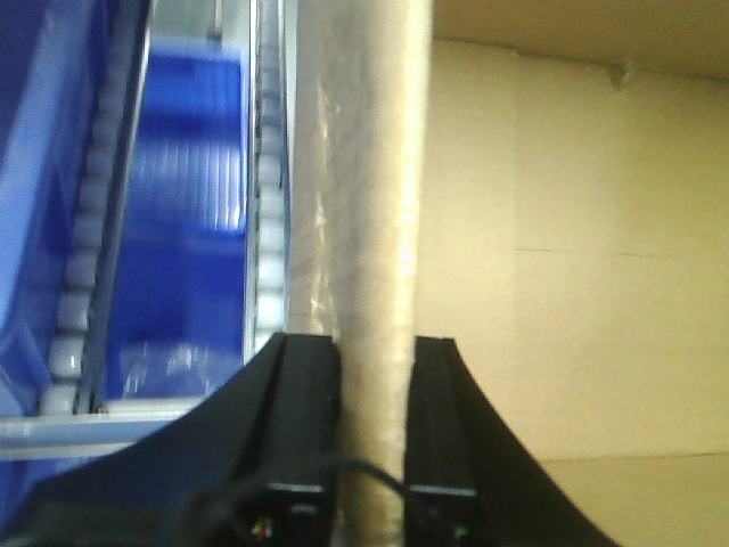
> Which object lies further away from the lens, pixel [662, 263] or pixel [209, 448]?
Pixel [662, 263]
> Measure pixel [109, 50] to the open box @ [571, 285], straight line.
485 mm
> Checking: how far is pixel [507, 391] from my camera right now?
334 mm
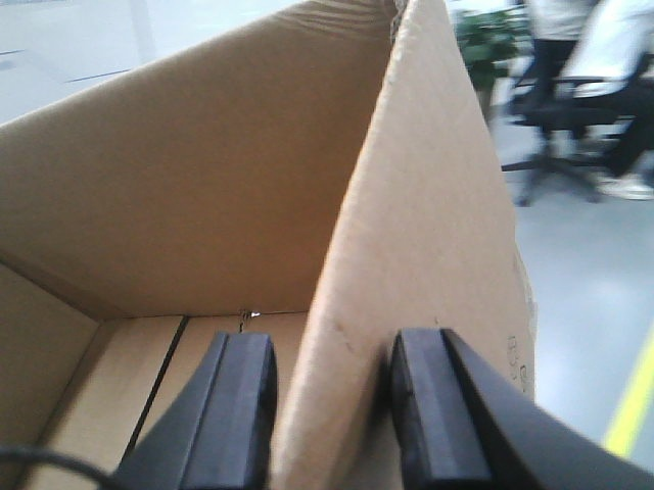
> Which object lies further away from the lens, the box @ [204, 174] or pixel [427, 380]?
The box @ [204, 174]
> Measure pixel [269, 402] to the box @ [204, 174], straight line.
202 mm
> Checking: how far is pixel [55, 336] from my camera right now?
430 mm
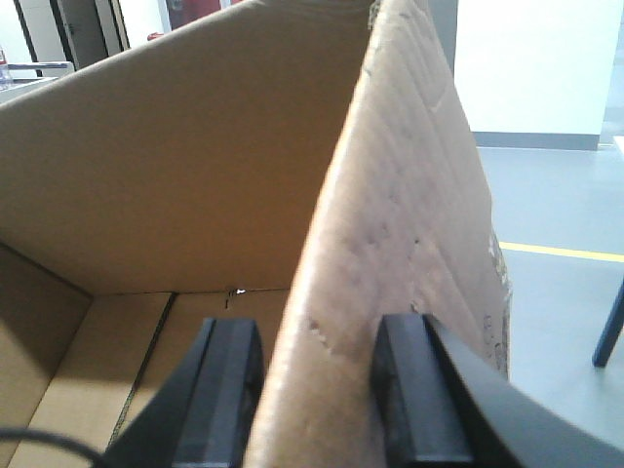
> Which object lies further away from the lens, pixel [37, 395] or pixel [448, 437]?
Pixel [37, 395]
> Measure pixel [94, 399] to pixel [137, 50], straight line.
296 mm
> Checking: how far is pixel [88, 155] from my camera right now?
283 mm
